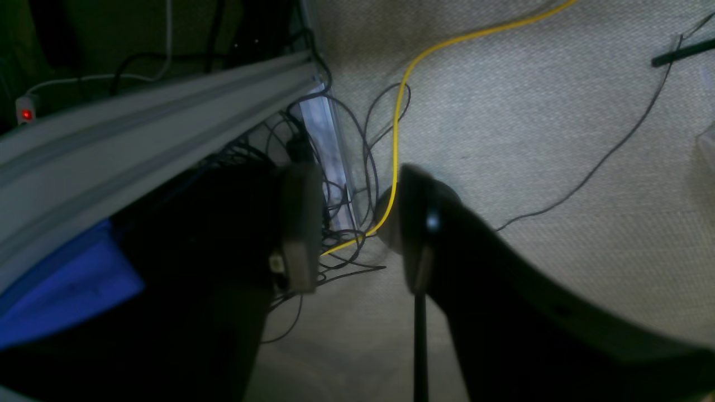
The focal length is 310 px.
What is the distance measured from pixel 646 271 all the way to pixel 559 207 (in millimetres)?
293

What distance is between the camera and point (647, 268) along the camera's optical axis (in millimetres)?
742

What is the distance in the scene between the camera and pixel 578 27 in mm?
545

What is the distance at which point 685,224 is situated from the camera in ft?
2.208

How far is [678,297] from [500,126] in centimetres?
66.1

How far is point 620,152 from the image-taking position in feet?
2.059

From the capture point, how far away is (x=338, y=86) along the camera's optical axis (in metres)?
0.677

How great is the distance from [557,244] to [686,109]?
36.0cm

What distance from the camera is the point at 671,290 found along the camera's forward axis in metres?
0.758

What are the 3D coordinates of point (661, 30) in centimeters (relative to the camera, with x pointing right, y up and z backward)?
(53.2, 30.0, -52.6)

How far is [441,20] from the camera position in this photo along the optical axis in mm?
586

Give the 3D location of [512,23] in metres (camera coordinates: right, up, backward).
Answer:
(0.286, 0.332, -0.566)

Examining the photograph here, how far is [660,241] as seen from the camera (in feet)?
2.307

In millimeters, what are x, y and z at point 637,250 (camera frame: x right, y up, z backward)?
(667, -117, -724)

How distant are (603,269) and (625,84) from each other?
1.477 feet

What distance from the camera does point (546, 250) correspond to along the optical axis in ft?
2.518

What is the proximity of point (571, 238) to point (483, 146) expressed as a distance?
326 millimetres

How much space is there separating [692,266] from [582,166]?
388 millimetres
